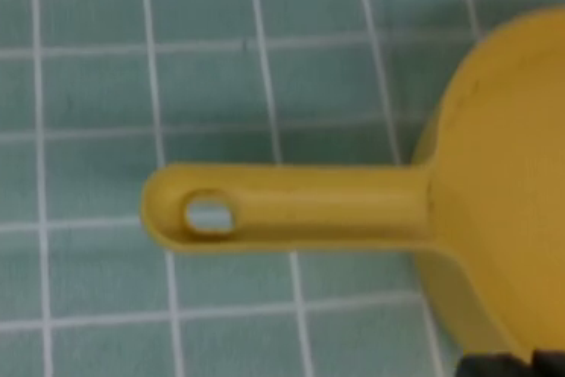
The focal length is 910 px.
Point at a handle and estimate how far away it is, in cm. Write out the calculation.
Pixel: (281, 209)
Edge pixels: (287, 166), (287, 250)
Size in pixels = 250 - 166 = 84 px
Physical size ≈ 2.8 cm
Distance = focal length * physical size / size in pixels = 910 * 2.8 / 84 = 30.3 cm
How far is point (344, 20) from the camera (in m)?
0.405
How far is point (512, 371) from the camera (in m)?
0.104
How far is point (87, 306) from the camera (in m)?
0.351
